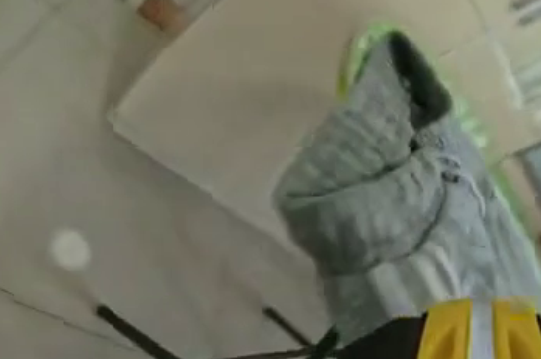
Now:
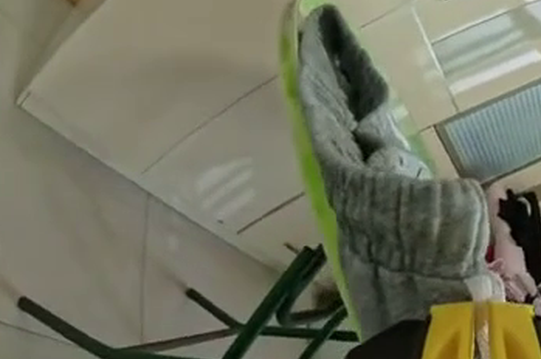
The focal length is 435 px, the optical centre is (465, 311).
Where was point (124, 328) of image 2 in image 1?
[203, 343]
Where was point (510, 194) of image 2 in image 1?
out of view
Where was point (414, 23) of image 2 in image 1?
[494, 51]
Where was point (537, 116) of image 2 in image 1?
out of view
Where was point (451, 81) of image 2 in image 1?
[534, 109]
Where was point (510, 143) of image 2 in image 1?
out of view
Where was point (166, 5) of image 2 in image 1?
[245, 35]
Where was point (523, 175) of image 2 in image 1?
out of view
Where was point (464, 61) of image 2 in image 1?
out of view
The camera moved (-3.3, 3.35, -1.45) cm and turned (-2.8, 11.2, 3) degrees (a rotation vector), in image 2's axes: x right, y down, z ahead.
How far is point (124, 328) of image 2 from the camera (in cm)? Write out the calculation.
Same point in image 1: (203, 343)
Lens distortion: too large to triangulate
Depth by eye ≈ 95.4 cm
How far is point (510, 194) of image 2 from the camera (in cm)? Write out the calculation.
Same point in image 1: out of view, so can't triangulate
Depth by eye ≈ 203.3 cm
